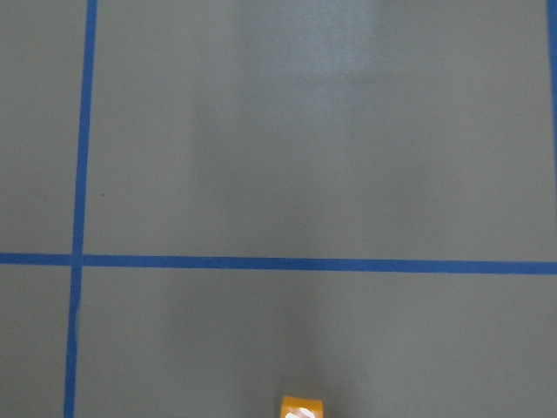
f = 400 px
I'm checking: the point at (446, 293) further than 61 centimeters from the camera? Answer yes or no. No
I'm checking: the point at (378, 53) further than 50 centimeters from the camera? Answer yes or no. No
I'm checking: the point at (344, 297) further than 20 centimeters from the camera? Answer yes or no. Yes
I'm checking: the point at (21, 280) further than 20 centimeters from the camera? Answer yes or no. Yes
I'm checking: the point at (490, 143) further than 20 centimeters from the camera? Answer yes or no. Yes
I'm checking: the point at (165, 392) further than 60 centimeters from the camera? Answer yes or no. No
